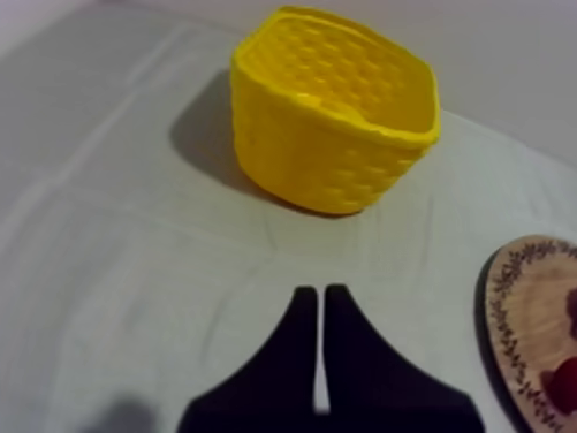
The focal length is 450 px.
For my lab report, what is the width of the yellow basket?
175 millimetres

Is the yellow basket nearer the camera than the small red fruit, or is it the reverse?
the small red fruit

